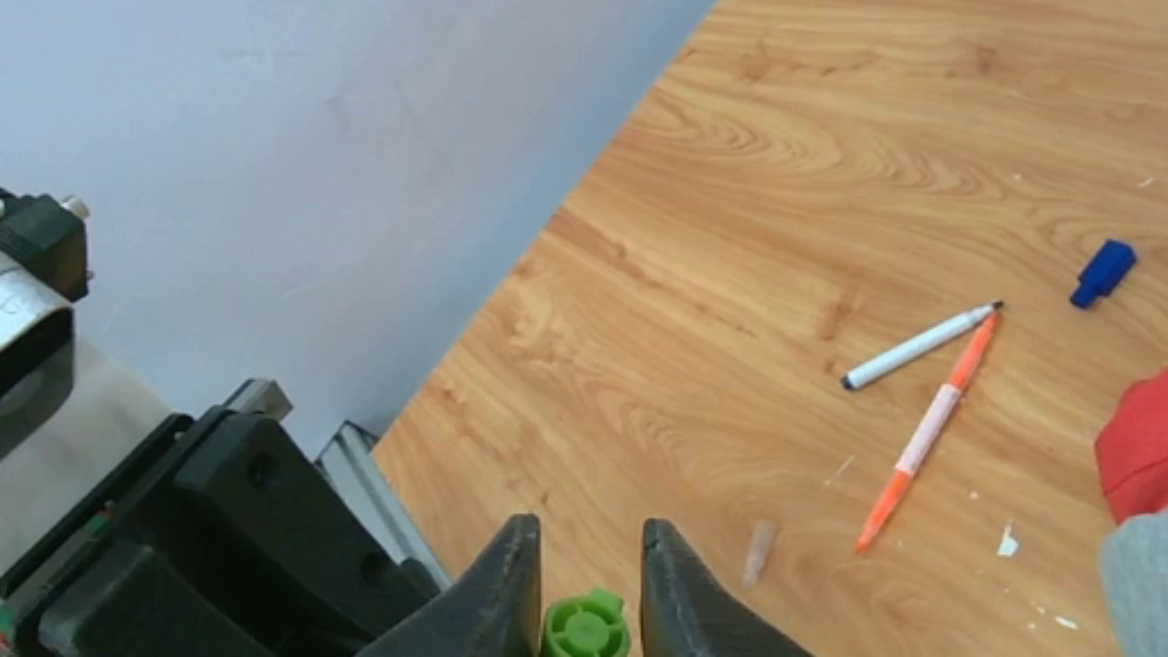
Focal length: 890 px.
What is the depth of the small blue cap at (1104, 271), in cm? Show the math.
Real span ≈ 3.5 cm
Edge pixels: (1077, 306), (1126, 244)
Apparent span = sqrt((1126 - 1077)^2 + (306 - 244)^2) = 79 px
Distance = focal length * real span / apparent span = 890 * 3.5 / 79 = 39.4 cm
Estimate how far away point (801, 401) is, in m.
0.49
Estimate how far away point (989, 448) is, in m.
0.41
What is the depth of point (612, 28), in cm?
76.3
